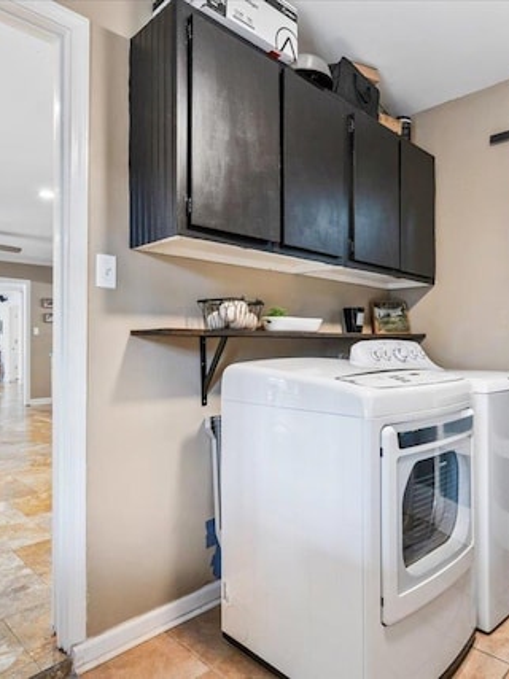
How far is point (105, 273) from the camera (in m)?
1.615
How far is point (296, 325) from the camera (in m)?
1.970
